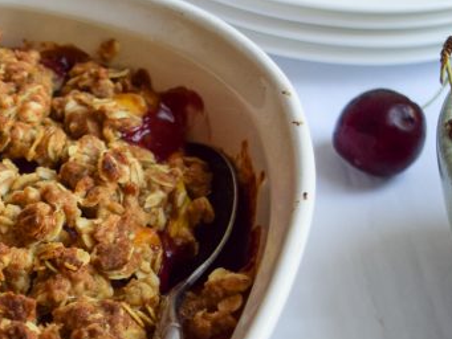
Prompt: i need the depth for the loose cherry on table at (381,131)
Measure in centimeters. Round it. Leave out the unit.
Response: 47

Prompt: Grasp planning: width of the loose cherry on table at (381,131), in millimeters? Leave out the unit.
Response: 25

